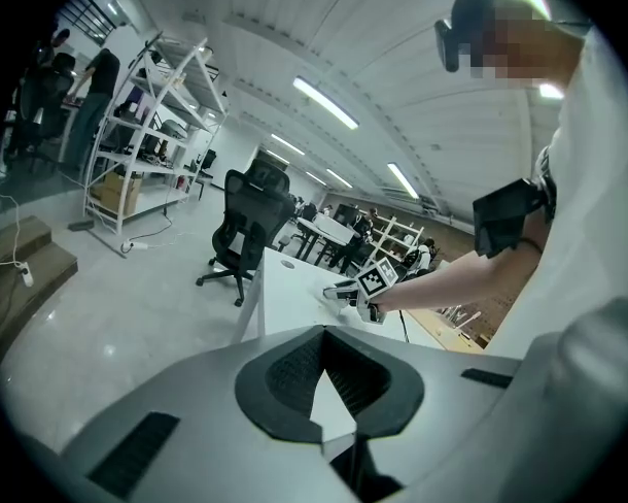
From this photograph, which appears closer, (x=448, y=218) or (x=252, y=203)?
(x=252, y=203)

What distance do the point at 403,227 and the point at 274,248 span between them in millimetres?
3685

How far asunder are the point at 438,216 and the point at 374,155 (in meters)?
2.280

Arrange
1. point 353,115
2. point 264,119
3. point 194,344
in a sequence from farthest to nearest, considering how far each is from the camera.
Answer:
point 264,119 → point 353,115 → point 194,344

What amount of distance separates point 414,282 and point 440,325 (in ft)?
3.320

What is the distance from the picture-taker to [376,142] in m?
2.691

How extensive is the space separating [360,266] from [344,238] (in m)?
2.057

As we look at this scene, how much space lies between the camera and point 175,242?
1475 millimetres

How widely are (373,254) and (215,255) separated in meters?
3.860

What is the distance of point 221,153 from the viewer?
15.238 feet

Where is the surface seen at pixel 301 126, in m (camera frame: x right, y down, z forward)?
(-0.346, -3.109, 3.251)

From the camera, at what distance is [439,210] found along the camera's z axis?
10.696 feet

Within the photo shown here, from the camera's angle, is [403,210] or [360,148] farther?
[403,210]

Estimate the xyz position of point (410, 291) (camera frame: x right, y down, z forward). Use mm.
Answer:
(218, 91, 313)

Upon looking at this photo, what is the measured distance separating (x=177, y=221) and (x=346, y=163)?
15.255 feet

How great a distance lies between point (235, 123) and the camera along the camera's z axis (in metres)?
4.330

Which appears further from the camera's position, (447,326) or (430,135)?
(430,135)

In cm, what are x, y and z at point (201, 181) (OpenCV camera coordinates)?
(-264.9, -161.7, 303.8)

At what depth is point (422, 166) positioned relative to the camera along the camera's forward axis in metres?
2.444

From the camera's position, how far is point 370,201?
5.248 meters

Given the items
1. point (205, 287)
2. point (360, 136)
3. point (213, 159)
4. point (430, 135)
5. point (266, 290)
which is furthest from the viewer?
point (213, 159)

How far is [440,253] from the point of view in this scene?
3248 millimetres

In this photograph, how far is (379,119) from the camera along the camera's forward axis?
1.846 metres
